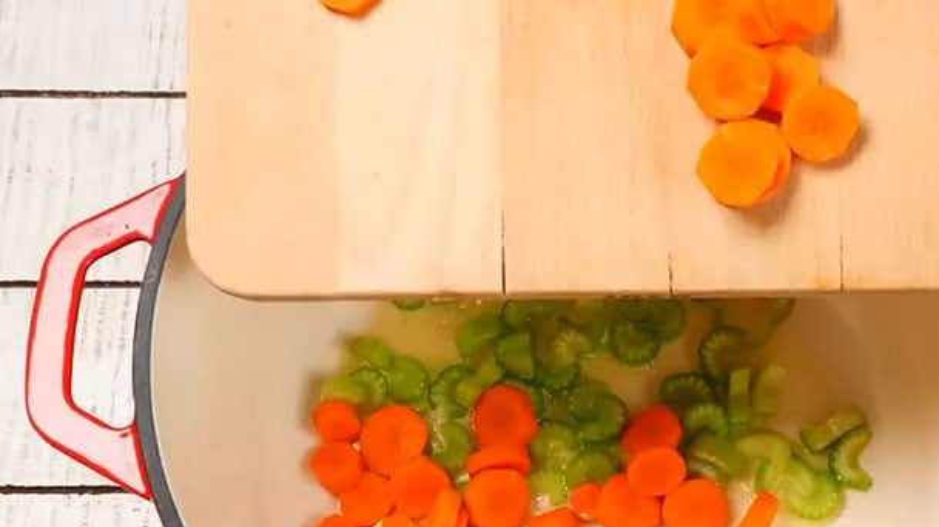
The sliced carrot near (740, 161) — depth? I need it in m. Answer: 0.528
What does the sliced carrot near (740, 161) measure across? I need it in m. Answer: 0.025
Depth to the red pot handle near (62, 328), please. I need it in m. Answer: 0.630
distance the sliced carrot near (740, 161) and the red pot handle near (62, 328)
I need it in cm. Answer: 24.0
